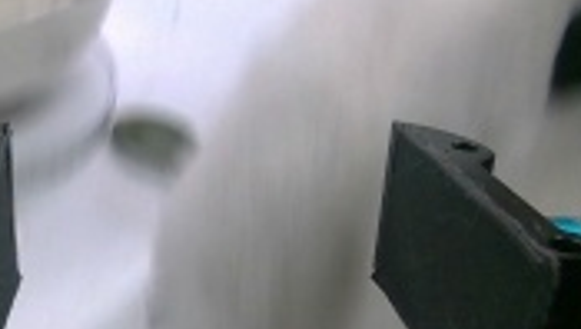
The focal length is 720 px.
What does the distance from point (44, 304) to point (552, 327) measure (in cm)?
17.9

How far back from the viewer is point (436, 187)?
97 mm

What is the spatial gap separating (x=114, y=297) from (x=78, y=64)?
13.9cm

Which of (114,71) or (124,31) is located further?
(124,31)

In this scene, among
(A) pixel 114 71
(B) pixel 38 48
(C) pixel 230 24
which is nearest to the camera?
(B) pixel 38 48

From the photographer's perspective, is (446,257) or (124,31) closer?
(446,257)

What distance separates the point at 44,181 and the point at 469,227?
210 millimetres

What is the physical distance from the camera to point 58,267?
23.5 cm

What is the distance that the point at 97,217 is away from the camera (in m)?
0.26

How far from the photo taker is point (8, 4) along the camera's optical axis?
297 millimetres

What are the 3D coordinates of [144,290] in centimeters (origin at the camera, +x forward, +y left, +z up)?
(23.9, 4.9, -4.3)

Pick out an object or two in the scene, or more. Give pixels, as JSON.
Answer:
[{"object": "blurred pouch", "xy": [360, 274]}]

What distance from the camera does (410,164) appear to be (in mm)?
104

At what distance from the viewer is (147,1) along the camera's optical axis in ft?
1.48

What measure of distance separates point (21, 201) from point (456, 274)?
0.20 m

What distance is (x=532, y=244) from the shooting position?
79 millimetres

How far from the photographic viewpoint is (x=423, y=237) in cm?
10.1

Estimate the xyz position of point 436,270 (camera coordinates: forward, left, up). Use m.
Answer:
(0.098, -0.018, -0.014)
